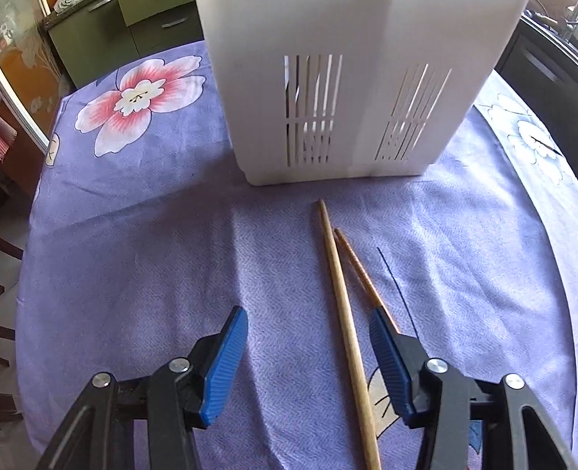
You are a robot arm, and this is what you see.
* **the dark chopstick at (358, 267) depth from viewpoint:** 15.3 cm
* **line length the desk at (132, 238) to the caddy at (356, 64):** 17.1 cm
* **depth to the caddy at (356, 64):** 9.8 cm
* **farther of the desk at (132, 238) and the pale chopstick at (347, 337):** the desk
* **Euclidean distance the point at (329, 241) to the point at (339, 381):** 8.1 cm
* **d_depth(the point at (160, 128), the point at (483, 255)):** 5.8 cm
